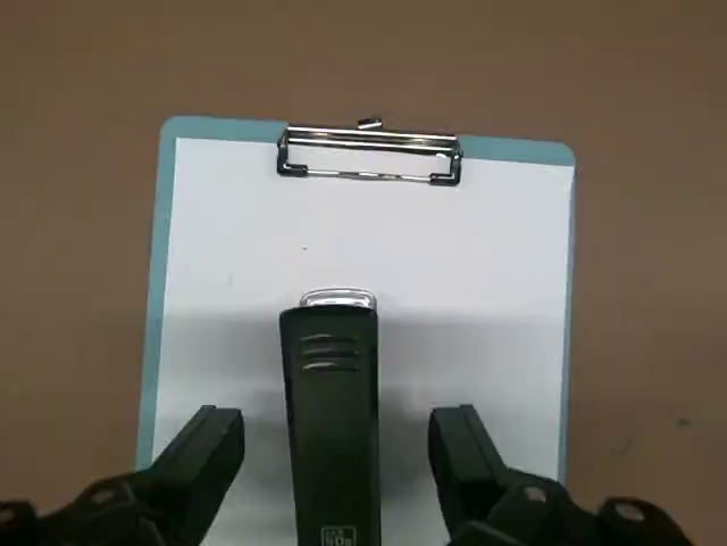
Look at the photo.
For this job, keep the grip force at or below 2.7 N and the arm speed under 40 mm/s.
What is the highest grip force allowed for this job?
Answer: The highest grip force allowed is 2.7 N.
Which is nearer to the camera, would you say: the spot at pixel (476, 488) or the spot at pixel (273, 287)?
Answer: the spot at pixel (476, 488)
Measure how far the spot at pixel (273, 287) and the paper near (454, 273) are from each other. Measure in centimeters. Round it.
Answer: 9 centimeters
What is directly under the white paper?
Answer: A blue-green clipboard
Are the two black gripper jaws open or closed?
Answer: The gripper jaws are open.
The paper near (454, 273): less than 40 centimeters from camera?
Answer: yep
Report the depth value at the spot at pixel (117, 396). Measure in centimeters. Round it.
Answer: 22 centimeters
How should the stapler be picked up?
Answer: Grip it gently across its long sides
